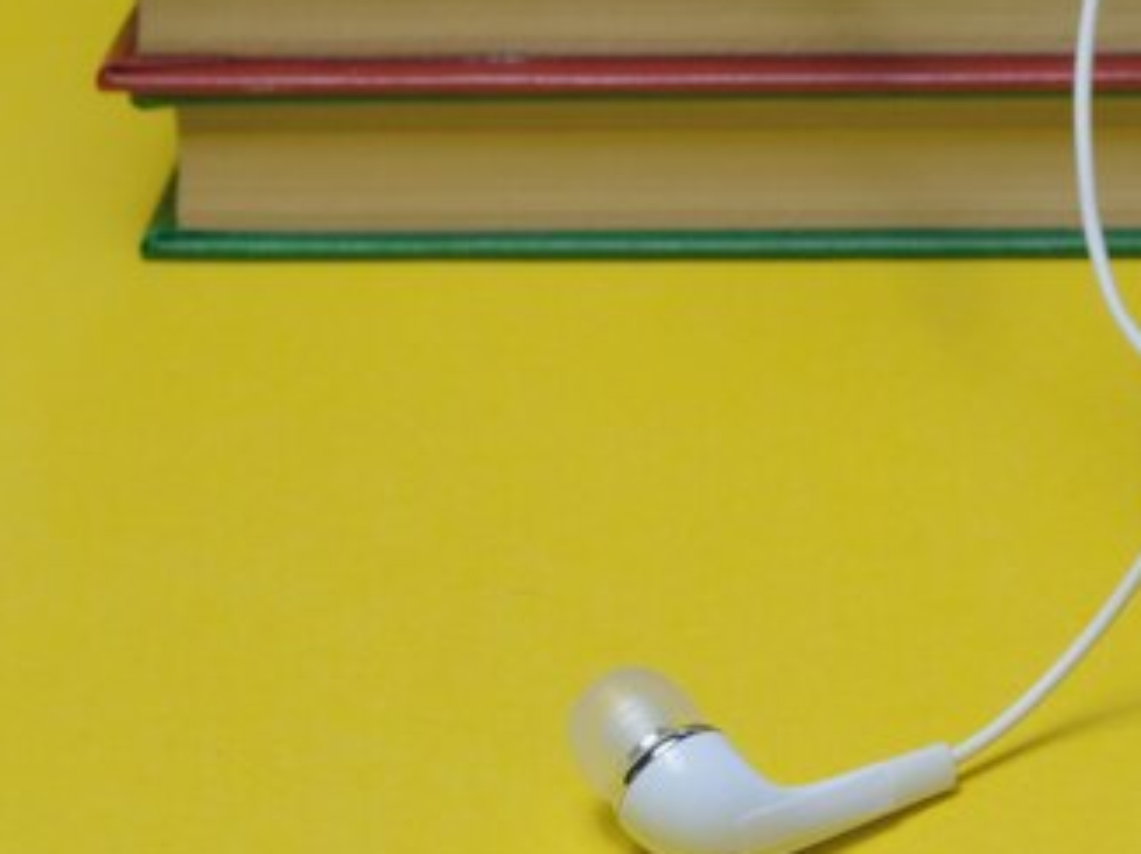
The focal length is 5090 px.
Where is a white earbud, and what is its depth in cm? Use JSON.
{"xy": [719, 782], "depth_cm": 44.0}
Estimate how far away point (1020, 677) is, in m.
0.466
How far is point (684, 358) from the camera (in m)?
0.519
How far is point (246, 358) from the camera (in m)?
0.520
